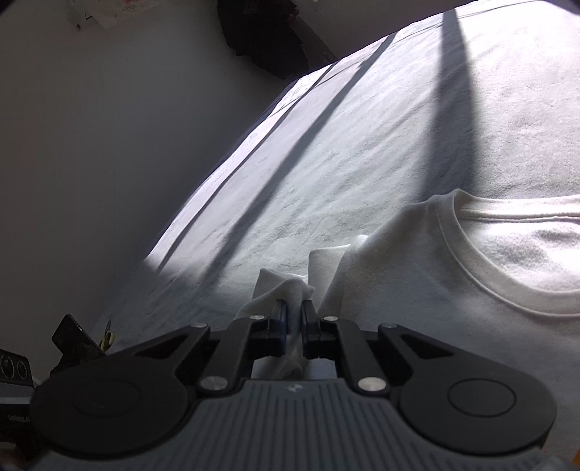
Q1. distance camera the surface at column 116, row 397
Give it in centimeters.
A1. approx. 4.4 cm

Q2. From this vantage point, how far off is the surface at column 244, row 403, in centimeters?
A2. approx. 5.0 cm

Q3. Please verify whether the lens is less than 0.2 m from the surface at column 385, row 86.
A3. no

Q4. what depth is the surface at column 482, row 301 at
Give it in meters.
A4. approx. 0.105 m

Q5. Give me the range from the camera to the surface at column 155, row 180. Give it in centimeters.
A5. approx. 144.0 cm

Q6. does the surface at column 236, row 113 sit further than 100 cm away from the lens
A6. yes

